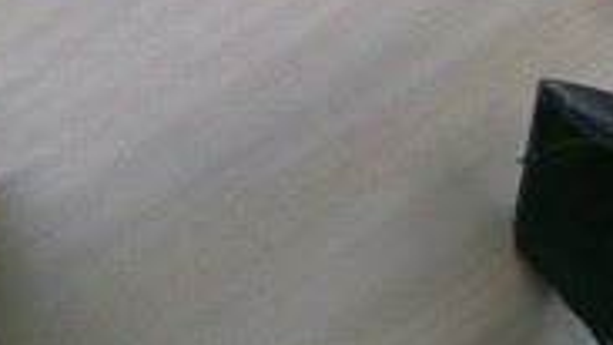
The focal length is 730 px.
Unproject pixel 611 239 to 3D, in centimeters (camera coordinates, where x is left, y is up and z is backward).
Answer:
(-3.1, -0.7, -8.3)

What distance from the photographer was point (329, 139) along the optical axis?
112 millimetres

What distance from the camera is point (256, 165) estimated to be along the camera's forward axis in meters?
0.11

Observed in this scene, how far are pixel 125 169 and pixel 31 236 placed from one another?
0.054 feet

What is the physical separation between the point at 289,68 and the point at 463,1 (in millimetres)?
33

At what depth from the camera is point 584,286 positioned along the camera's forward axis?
0.288 ft

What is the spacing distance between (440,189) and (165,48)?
47 mm

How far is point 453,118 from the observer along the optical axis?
0.12 m

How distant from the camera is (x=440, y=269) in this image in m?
0.11

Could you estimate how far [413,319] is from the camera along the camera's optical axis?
10.3cm

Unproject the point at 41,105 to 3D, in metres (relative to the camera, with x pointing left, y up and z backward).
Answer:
(0.041, 0.010, -0.107)

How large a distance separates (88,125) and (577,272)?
67 mm

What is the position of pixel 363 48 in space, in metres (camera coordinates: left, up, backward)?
(-0.009, 0.020, -0.119)

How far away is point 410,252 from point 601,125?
0.109 feet

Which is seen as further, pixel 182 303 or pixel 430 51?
pixel 430 51

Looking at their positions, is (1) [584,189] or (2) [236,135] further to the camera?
(2) [236,135]

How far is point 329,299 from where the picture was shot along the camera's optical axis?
0.337 ft

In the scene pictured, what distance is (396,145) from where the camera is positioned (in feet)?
0.37

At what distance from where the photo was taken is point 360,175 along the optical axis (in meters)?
0.11

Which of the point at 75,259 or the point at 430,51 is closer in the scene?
the point at 75,259
